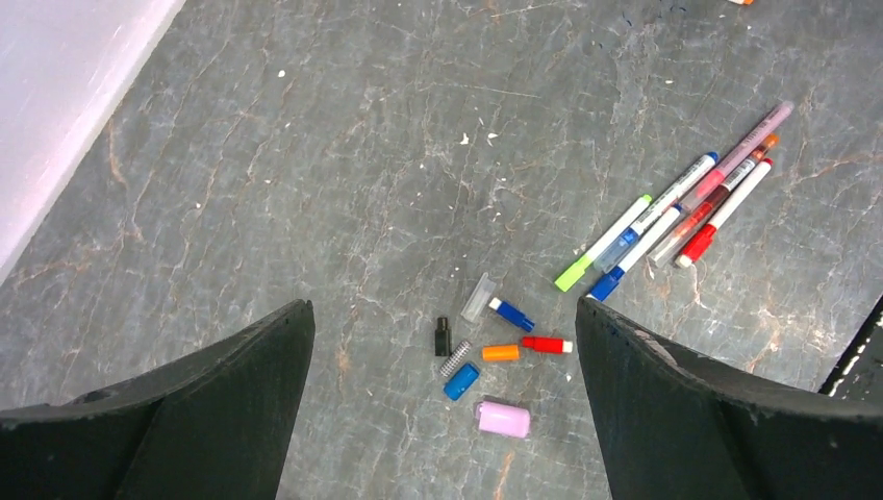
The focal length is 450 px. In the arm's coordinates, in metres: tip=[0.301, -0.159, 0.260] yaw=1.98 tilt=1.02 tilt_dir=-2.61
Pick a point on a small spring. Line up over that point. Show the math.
Small spring: pixel (464, 346)
Where the gripper would land: (500, 308)
Error right in the picture ≈ -0.032 m
Error up in the picture ≈ -0.032 m
Picture right, in the arm's axes = (cos(yaw), sin(yaw)) = (cos(1.98), sin(1.98)) = (-0.398, 0.917)
Picture up, in the arm's axes = (-sin(yaw), cos(yaw)) = (-0.917, -0.398)
Move = error right × picture right + error up × picture up = -0.032 × (-0.398, 0.917) + (-0.032) × (-0.917, -0.398) = (0.042, -0.017) m
Target = tip + move = (0.301, -0.159) + (0.042, -0.017) = (0.343, -0.176) m
Distance to move = √(0.042² + (-0.017)²) = 0.045 m
Lined up to begin with (within 0.02 m)? 0.045 ≥ 0.02, so no
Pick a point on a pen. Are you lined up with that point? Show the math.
Pen: pixel (700, 242)
Where the gripper would land: (500, 308)
Error right in the picture ≈ 0.160 m
Error up in the picture ≈ 0.052 m
Picture right, in the arm's axes = (cos(yaw), sin(yaw)) = (cos(1.98), sin(1.98)) = (-0.398, 0.917)
Picture up, in the arm's axes = (-sin(yaw), cos(yaw)) = (-0.917, -0.398)
Move = error right × picture right + error up × picture up = 0.160 × (-0.398, 0.917) + 0.052 × (-0.917, -0.398) = (-0.111, 0.126) m
Target = tip + move = (0.301, -0.159) + (-0.111, 0.126) = (0.190, -0.033) m
Distance to move = √((-0.111)² + 0.126²) = 0.168 m
Lined up (within 0.02 m)? 0.168 ≥ 0.02, so no
